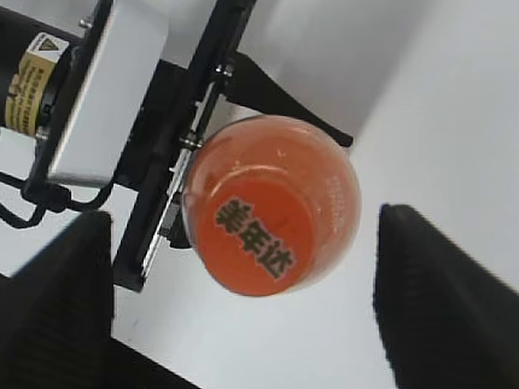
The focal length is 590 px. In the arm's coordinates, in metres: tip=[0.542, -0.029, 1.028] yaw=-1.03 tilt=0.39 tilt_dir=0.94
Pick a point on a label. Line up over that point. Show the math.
Label: pixel (46, 48)
Where the gripper would land: (257, 228)
Gap right in the image ≈ -0.113 m
Gap up in the image ≈ 0.053 m
Image right, in the arm's axes = (cos(yaw), sin(yaw)) = (cos(-1.03), sin(-1.03)) = (0.515, -0.857)
Image up, in the arm's axes = (-sin(yaw), cos(yaw)) = (0.857, 0.515)
Move = gap right × image right + gap up × image up = -0.113 × (0.515, -0.857) + 0.053 × (0.857, 0.515) = (-0.013, 0.124) m
Target = tip + move = (0.542, -0.029) + (-0.013, 0.124) = (0.529, 0.095) m
Distance to move = √((-0.013)² + 0.124²) = 0.125 m
Lined up before moving (within 0.02 m)? 0.125 ≥ 0.02, so no
